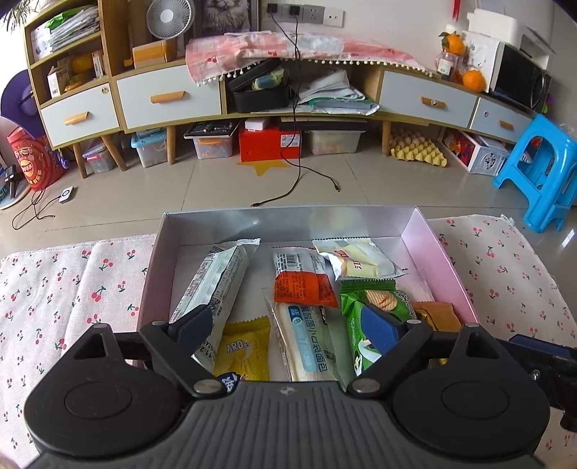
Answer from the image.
lens-to-point at x=462, y=163 distance - 106 centimetres
lens-to-point at x=341, y=333 distance - 19 centimetres
lens-to-point at x=208, y=181 distance - 87 centimetres
lens-to-point at x=367, y=145 distance - 107 centimetres
lens-to-point at x=336, y=364 distance - 17 centimetres
lens-to-point at x=262, y=20 distance - 74 centimetres
the point at x=471, y=274 depth (from camera) - 25 centimetres
